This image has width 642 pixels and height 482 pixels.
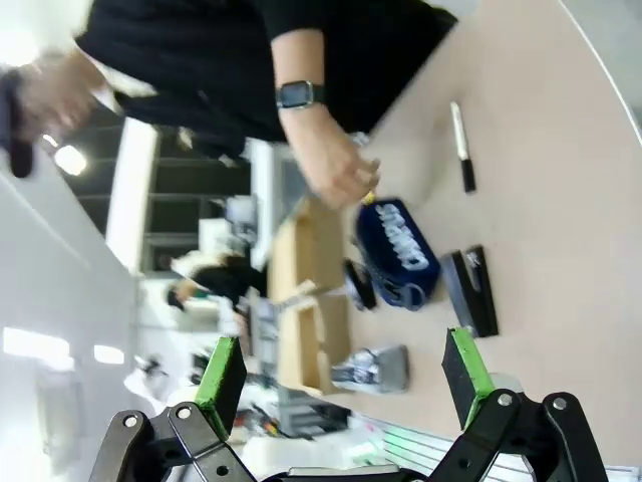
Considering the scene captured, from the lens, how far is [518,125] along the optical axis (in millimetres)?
374

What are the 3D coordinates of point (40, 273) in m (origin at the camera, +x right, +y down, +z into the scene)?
(-2.390, 0.204, 2.462)

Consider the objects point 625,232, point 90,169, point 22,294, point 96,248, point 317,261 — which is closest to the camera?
point 625,232

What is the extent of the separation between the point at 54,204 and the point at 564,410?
377.6 cm

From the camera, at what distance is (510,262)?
0.395 meters

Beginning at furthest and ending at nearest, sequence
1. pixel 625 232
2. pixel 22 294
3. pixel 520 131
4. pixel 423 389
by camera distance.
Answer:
1. pixel 22 294
2. pixel 423 389
3. pixel 520 131
4. pixel 625 232

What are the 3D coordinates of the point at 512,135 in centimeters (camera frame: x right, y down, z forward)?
(22.9, -13.8, 38.4)

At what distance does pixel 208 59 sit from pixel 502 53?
19.36 inches

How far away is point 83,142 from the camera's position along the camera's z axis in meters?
4.858

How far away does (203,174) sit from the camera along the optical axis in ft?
18.908

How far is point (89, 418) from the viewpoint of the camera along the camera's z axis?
9.982 feet

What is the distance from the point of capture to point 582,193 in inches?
11.55

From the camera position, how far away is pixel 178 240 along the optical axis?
550.3 cm

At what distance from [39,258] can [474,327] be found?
3315 millimetres

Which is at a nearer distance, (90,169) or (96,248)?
(96,248)

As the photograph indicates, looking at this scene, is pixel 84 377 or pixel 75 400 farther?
pixel 84 377

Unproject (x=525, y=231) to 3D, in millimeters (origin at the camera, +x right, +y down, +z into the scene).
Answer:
(232, -21, 373)

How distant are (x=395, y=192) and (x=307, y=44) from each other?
0.319 meters

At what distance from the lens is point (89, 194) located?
4836mm

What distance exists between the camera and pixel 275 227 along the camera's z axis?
2.080 m

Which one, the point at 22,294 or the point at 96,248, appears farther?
the point at 96,248

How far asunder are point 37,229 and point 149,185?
302.5 centimetres

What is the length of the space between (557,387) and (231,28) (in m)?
0.722
